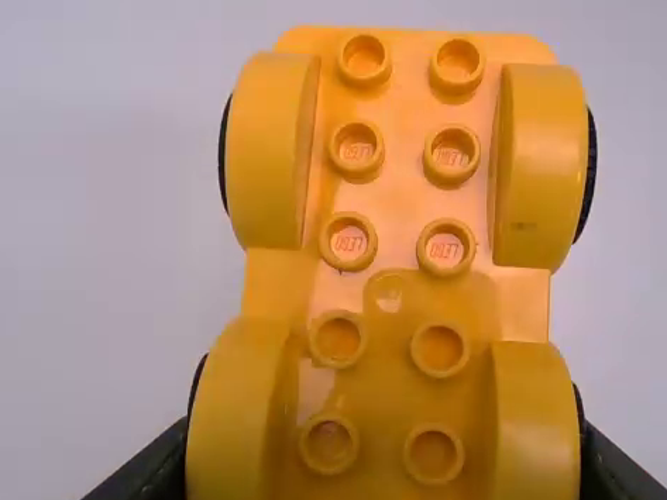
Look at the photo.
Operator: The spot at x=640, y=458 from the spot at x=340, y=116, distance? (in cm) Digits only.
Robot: 17.0
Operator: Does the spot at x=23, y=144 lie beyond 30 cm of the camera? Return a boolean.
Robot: False
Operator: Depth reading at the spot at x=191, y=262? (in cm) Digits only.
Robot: 22.4
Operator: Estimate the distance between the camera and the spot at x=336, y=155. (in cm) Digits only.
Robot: 8.7
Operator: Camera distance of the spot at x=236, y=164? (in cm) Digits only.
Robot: 8.3
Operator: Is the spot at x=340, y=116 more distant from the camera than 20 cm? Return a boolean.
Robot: False
